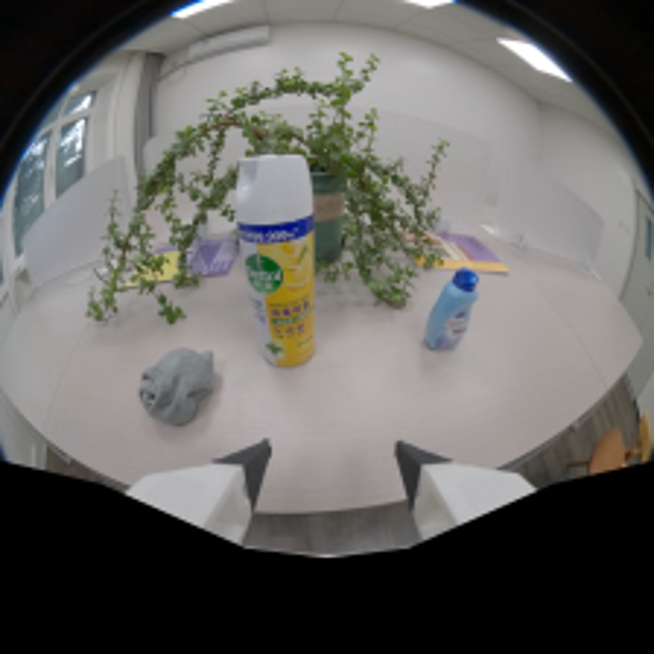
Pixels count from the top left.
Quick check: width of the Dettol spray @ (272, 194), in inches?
Approx. 2.2 in
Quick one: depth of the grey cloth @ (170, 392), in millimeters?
Approx. 203 mm
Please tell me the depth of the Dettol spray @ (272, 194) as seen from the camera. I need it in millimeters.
Approx. 159 mm
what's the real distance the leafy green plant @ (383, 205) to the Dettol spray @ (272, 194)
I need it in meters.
Approx. 0.301 m
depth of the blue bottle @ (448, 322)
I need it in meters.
Approx. 0.271 m
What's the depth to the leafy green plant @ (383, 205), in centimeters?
Approx. 40.0 cm
